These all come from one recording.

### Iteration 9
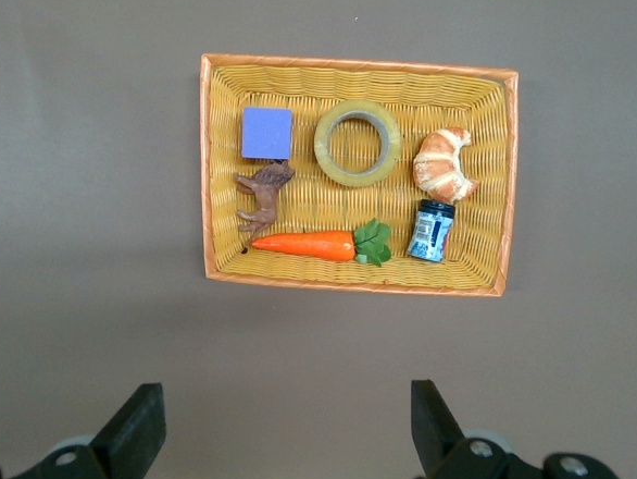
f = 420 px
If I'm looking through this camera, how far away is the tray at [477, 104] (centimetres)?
approximately 55.5 cm
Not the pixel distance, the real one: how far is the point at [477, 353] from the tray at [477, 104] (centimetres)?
approximately 35.4 cm
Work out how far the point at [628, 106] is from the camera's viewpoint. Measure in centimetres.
approximately 57.2 cm
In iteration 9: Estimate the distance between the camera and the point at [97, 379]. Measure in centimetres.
approximately 62.7 cm
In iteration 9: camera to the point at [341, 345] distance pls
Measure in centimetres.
approximately 61.8 cm

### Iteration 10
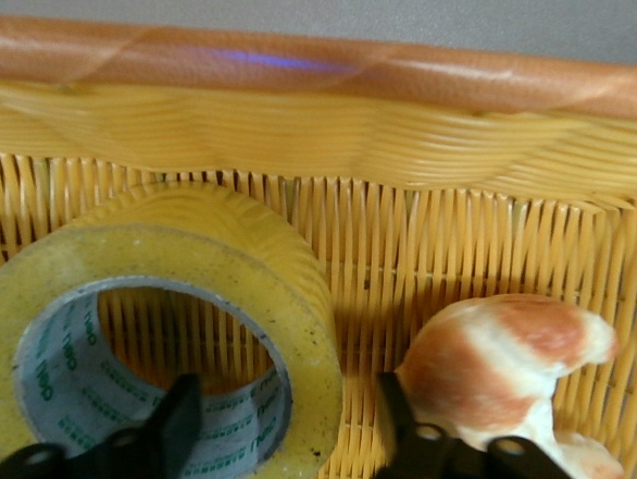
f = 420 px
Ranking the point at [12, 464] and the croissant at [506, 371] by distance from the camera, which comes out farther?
the croissant at [506, 371]
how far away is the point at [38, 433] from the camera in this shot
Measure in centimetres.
approximately 13.1 cm
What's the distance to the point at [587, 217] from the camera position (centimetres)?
approximately 15.1 cm
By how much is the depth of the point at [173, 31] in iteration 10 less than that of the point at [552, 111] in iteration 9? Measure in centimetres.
49.7 cm
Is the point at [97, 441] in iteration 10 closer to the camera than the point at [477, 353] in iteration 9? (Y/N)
Y

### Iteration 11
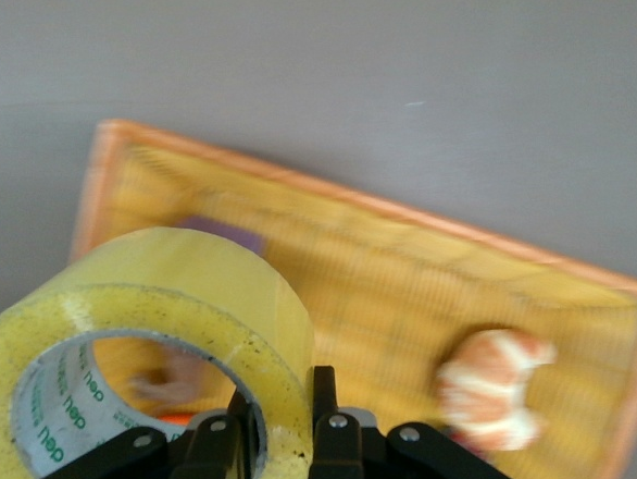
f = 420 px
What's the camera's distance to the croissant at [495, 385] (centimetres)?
approximately 30.2 cm
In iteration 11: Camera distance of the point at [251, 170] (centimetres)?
approximately 25.8 cm

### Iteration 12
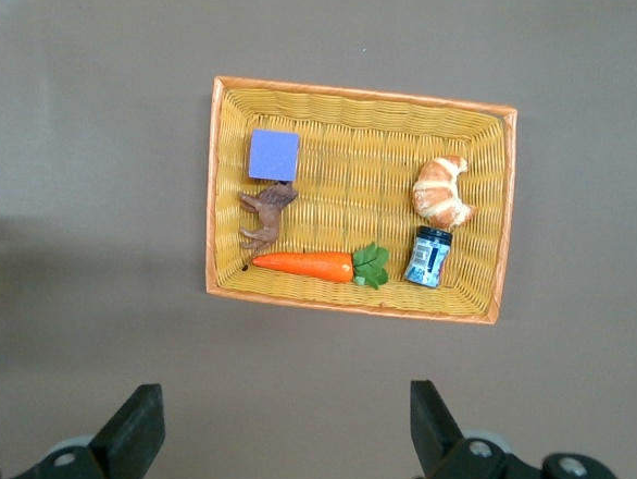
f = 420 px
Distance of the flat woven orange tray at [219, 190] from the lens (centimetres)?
approximately 54.7 cm
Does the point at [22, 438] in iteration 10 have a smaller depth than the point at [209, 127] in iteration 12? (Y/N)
Y
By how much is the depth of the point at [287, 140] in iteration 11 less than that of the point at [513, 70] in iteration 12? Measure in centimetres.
26.7 cm
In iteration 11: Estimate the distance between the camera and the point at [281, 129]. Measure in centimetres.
approximately 32.1 cm
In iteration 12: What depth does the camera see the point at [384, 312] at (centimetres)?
approximately 55.9 cm
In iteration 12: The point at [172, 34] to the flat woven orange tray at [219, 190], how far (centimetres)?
approximately 24.2 cm
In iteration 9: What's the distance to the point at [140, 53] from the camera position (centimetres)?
approximately 56.9 cm
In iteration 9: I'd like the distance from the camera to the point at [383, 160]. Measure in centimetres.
approximately 54.2 cm
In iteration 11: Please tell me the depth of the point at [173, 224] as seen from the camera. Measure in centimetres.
approximately 32.5 cm
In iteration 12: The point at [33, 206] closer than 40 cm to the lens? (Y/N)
N
